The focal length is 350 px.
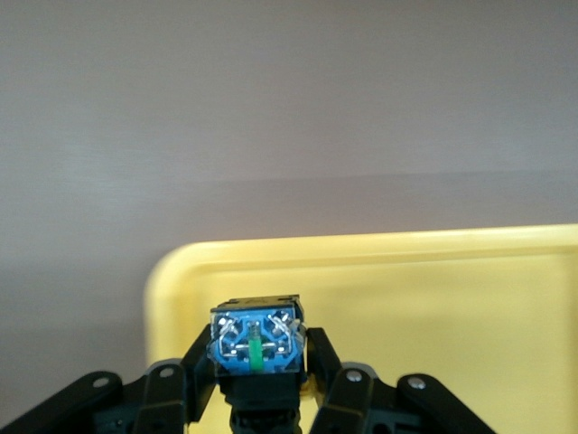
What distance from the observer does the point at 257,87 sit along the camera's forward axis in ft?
0.82

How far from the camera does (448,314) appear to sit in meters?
0.26

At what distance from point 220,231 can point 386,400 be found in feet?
0.56

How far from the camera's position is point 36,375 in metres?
0.24

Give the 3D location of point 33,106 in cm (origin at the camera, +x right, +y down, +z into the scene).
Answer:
(-18.1, -7.9, 24.3)

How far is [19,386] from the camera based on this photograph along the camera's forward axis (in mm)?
243

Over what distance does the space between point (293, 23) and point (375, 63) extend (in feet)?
0.22

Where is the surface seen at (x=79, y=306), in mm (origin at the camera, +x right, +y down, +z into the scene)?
(-149, 62, 245)

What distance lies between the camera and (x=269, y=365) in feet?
0.39

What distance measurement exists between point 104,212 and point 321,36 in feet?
0.66

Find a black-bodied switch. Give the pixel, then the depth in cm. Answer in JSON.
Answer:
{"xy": [256, 343], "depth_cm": 11.7}

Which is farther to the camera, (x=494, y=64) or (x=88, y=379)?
(x=494, y=64)

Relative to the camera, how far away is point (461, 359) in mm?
258

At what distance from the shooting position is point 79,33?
0.24 m

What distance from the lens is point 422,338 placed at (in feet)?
0.84

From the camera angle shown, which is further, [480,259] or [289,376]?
[480,259]

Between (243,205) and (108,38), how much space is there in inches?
5.99
